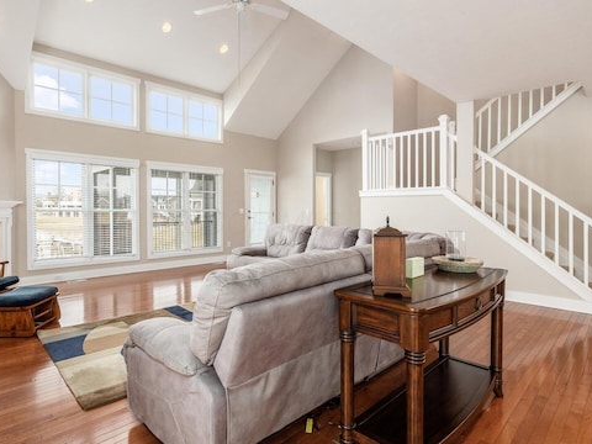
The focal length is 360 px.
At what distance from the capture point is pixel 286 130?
856 cm

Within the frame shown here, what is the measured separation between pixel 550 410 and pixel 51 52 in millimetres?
7161

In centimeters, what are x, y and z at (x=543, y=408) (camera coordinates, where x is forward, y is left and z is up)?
(217, -139, -106)

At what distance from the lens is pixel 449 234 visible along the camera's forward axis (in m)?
2.47

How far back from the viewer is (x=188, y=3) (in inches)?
215

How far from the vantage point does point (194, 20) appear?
5780 millimetres

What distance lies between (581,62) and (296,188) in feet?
17.8

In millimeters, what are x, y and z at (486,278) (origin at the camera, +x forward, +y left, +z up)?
(2081, -1041, -310)

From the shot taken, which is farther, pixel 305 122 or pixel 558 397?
pixel 305 122

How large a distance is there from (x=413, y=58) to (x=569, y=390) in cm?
305

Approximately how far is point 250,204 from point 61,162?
13.1 feet

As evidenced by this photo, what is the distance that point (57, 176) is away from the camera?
534 centimetres

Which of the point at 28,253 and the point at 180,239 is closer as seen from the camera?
the point at 28,253

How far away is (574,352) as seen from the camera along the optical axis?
3.05 metres

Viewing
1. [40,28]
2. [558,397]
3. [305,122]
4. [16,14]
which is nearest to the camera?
[558,397]

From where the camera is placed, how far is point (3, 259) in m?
4.63

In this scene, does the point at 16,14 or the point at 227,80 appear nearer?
the point at 16,14

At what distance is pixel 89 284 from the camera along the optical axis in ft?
16.9

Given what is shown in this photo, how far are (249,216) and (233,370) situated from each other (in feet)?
22.5

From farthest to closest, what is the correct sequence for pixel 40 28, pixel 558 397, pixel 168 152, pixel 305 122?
pixel 305 122
pixel 168 152
pixel 40 28
pixel 558 397

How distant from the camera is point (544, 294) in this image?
4.44 meters

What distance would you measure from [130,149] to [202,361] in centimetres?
563

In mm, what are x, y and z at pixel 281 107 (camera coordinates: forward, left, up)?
(7908, 340, 2535)
